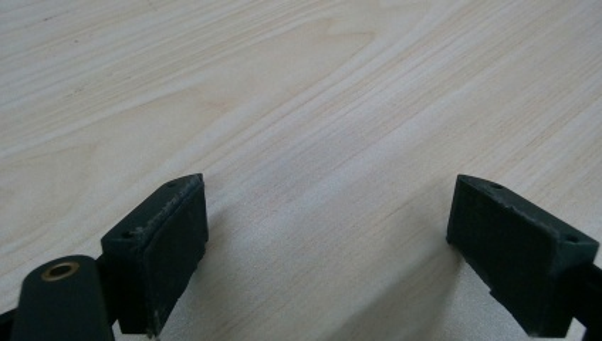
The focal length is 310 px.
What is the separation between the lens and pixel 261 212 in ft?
0.374

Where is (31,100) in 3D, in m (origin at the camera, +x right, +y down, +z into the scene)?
(-0.120, -0.032, 0.137)

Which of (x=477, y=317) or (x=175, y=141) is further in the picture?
(x=175, y=141)

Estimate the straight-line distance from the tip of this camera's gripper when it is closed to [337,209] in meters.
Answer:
0.008

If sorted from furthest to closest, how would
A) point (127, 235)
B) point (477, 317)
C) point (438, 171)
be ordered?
1. point (438, 171)
2. point (477, 317)
3. point (127, 235)

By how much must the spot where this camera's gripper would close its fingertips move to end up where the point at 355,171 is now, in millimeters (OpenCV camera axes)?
(12, -7, 8)

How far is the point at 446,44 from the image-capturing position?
15.2cm

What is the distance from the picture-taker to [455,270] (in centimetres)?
10.5

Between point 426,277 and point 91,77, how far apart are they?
166 millimetres

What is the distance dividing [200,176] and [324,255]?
0.162 feet

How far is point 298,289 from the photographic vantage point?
0.102 metres

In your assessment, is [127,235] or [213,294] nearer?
[127,235]

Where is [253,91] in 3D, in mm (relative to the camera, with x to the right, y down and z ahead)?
(-22, -36, 139)

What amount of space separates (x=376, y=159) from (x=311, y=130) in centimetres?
3.0

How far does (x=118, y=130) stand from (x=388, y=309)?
126 millimetres

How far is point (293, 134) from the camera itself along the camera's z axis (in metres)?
0.129

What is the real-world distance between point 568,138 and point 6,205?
22.4cm

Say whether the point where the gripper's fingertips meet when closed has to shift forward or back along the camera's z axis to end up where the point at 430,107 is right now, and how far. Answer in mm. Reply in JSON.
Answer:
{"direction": "forward", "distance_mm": 21}

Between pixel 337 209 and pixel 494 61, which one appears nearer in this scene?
pixel 337 209

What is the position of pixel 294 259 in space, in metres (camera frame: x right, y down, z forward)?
(-0.002, 0.031, 0.107)

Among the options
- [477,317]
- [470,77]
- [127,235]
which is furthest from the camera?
[470,77]

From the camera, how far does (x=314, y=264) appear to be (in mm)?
106

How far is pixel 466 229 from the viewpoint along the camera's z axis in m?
0.083

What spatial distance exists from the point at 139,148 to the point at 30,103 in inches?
2.34

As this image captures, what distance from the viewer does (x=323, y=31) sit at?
0.156 m

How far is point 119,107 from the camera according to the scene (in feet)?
0.443

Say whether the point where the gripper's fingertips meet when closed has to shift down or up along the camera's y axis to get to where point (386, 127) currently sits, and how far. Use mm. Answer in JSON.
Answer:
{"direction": "up", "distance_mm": 26}
